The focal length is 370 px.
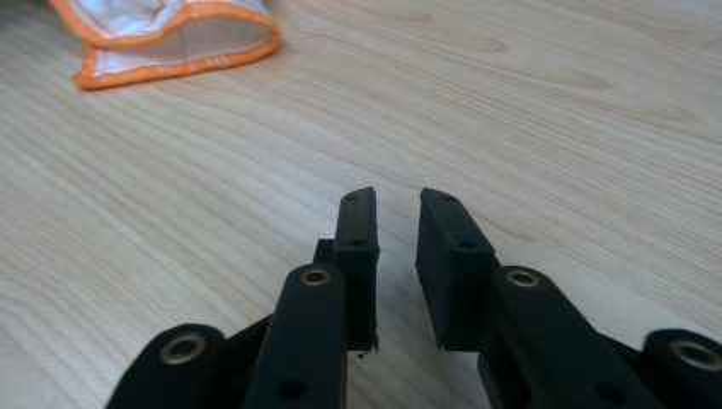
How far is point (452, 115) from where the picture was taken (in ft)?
0.52

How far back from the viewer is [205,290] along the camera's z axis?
11.9 cm

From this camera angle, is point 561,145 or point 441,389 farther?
point 561,145

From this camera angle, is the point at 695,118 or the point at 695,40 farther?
the point at 695,40

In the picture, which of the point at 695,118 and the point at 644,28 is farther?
the point at 644,28

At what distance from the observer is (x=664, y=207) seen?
135 millimetres

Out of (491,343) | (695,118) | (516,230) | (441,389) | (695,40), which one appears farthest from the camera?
(695,40)

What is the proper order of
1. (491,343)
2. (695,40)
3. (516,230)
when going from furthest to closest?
(695,40) > (516,230) > (491,343)

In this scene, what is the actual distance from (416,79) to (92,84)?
147 mm

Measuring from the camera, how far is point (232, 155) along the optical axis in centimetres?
14.8

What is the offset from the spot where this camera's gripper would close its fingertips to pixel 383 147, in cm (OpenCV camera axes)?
(0.1, -3.2, 3.7)

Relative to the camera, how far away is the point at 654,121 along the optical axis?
156 millimetres

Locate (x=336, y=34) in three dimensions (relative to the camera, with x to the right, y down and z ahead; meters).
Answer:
(-0.012, -0.086, 0.187)

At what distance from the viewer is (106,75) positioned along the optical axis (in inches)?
6.58

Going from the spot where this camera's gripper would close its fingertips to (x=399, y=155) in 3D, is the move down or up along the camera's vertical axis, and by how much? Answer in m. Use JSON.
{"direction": "up", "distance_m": 0.028}

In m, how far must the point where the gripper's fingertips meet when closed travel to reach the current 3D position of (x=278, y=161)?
0.06

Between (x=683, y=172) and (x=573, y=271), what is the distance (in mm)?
68

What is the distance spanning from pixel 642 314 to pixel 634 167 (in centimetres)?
6.0

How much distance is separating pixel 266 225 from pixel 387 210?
0.04m

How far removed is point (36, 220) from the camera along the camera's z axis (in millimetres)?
133

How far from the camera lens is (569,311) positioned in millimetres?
63

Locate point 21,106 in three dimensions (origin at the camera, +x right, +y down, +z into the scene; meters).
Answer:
(-0.150, -0.044, 0.163)

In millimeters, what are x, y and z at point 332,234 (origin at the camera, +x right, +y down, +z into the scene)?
(-9, 10, 130)

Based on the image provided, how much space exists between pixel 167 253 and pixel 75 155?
0.07 meters

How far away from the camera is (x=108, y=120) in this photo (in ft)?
0.52

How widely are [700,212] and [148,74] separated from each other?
0.23 meters

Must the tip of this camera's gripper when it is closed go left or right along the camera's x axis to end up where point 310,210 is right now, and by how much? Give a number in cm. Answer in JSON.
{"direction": "left", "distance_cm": 2.7}
